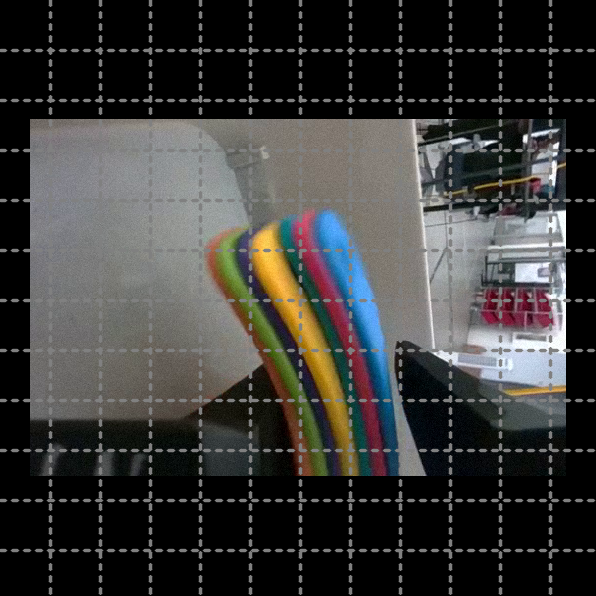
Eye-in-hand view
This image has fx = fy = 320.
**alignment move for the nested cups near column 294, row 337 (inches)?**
left: 0.6, up: 0.9

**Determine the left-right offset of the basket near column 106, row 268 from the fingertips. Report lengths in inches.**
left: 2.8

